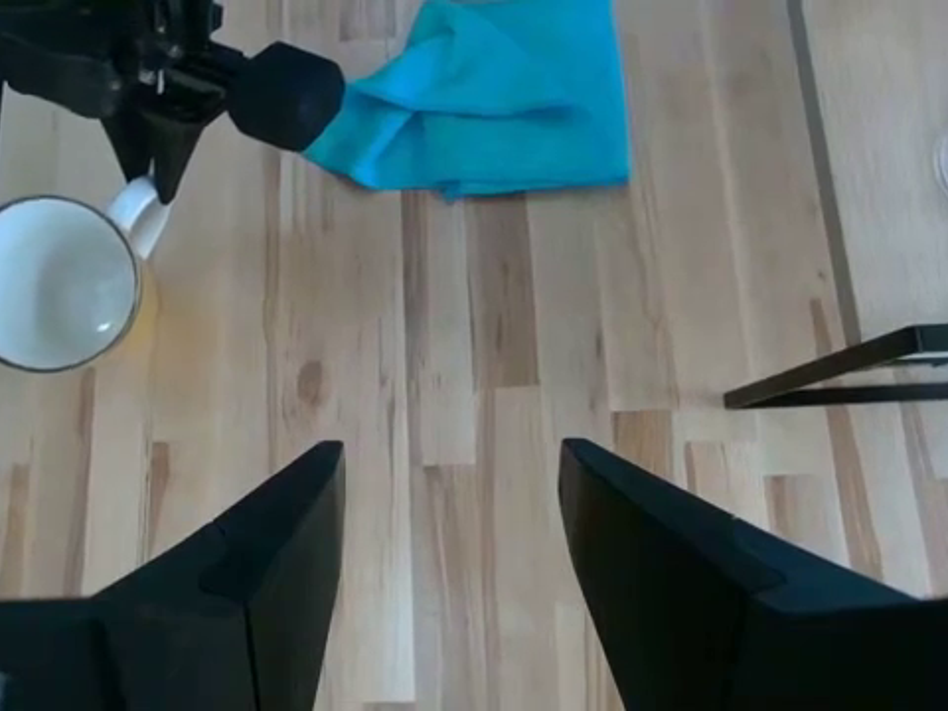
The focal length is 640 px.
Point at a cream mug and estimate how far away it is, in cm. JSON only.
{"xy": [42, 285], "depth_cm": 36.5}
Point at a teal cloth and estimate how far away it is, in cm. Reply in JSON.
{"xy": [486, 117], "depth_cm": 44.5}
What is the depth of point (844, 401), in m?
0.402
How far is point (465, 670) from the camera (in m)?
0.398
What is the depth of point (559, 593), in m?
0.400
